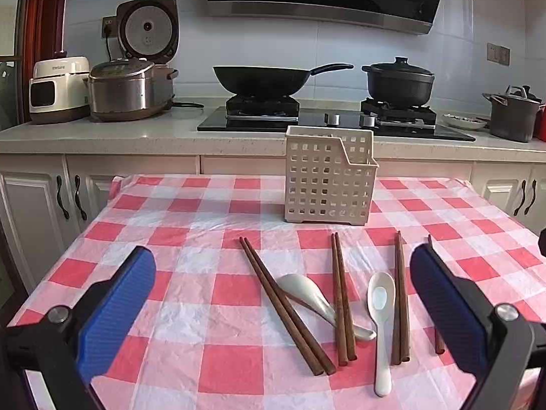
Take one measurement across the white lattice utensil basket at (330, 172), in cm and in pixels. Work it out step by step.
True span: about 14.0 cm
Edge pixels: (286, 173), (375, 177)
Span in pixels = sqrt((375 - 286)^2 + (177 - 173)^2) = 89 px
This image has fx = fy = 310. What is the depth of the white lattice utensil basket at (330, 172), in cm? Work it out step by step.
Distance from the camera = focal length * true span / span in pixels = 310 * 14.0 / 89 = 48.8 cm
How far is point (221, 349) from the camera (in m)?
0.249
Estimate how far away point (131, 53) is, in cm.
106.2
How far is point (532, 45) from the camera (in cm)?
118.8
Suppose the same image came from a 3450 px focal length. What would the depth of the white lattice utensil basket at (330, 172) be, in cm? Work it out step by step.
Distance from the camera = focal length * true span / span in pixels = 3450 * 14.0 / 89 = 542.7 cm
